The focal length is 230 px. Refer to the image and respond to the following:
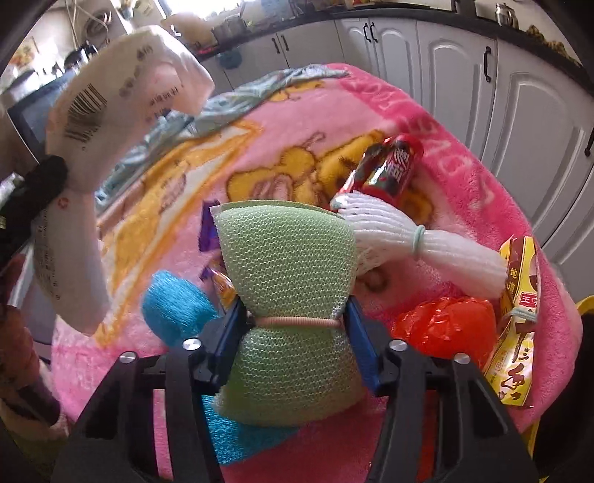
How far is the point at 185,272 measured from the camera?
21.5cm

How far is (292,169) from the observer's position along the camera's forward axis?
9.93 inches

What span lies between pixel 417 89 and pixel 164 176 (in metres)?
1.088

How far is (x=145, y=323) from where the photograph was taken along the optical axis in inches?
7.68

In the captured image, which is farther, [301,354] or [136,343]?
[136,343]

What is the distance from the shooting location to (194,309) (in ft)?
0.477

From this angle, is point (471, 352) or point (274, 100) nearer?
point (471, 352)

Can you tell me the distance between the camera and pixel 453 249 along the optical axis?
11.0cm

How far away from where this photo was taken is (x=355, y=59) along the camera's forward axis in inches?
43.73

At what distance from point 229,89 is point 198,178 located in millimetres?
1362

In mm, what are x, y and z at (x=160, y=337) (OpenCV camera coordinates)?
(-109, 76, 151)

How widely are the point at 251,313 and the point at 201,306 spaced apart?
0.066 m

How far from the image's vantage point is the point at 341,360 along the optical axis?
0.312ft

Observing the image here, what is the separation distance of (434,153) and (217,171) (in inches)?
11.16

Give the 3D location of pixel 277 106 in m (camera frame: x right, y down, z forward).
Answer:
(-0.033, -0.263, 0.377)

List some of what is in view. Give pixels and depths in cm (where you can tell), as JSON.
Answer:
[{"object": "green mesh sponge", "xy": [286, 282]}, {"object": "white foam net", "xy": [408, 242]}, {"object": "yellow wrapper", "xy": [516, 316]}, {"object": "red wrapper", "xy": [390, 167], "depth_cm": 17.7}, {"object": "blue sponge", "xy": [174, 304], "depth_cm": 14.5}, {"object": "red bag", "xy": [445, 327], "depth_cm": 7.9}]

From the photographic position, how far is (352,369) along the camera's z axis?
95mm

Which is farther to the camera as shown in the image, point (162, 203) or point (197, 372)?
point (162, 203)
